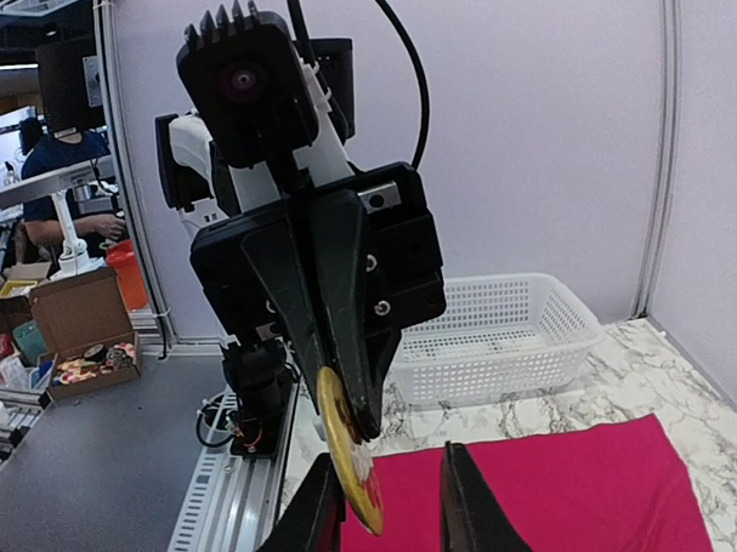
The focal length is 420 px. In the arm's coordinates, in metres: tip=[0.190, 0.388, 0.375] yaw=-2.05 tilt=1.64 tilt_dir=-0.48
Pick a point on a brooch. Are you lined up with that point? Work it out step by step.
Brooch: at (350, 455)
Where the gripper would land if lowered vertically: below the picture
Error right in the picture ≈ -0.007 m
Error up in the picture ≈ -0.007 m, ignoring height (the point only appears above the landing spot because of the viewpoint)
Picture right, in the arm's axes = (cos(yaw), sin(yaw)) = (cos(-2.05), sin(-2.05)) = (-0.461, -0.887)
Picture up, in the arm's axes = (-sin(yaw), cos(yaw)) = (0.887, -0.461)
Move = error right * picture right + error up * picture up = -0.007 * (-0.461, -0.887) + (-0.007) * (0.887, -0.461) = (-0.003, 0.009) m
New position = tip + move = (0.190, 0.388) + (-0.003, 0.009) = (0.187, 0.397) m
Length of the move = sqrt((-0.003)^2 + 0.009^2) = 0.009 m
Lined up (within 0.02 m)? 0.009 < 0.02, so yes
